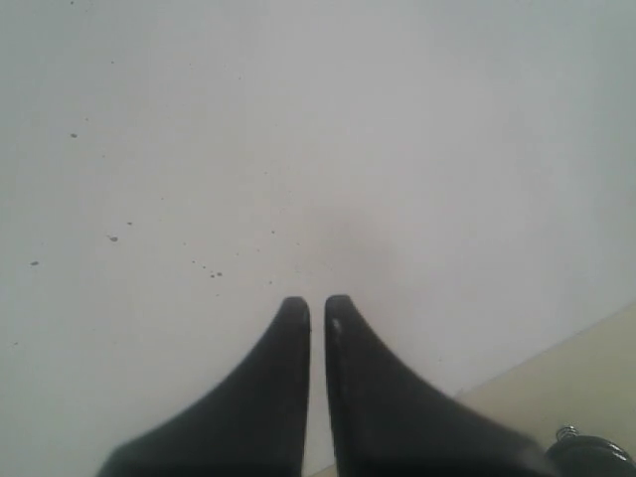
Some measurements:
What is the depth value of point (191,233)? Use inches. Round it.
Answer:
23 in
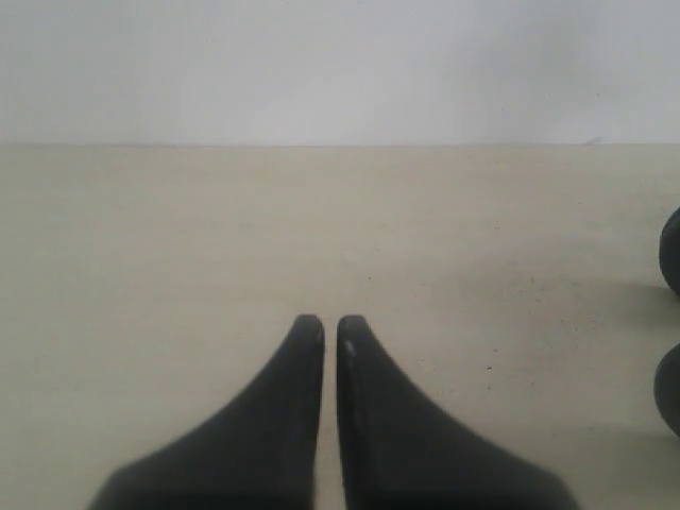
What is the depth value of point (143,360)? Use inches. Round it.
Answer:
14 in
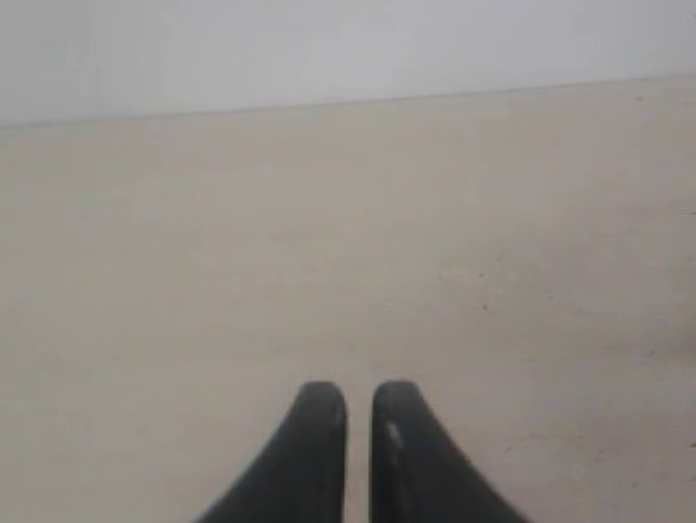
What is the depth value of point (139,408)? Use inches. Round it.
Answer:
15 in
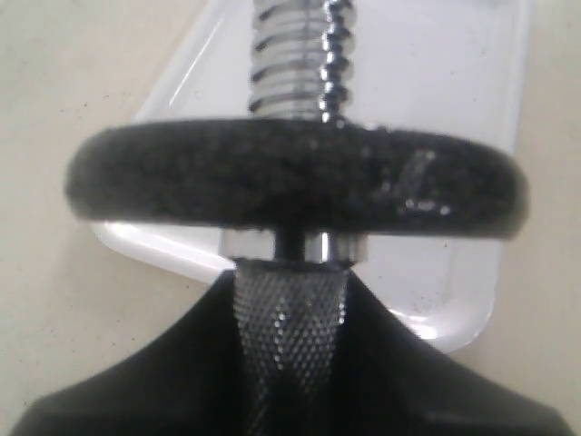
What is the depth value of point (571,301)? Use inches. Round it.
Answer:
7 in
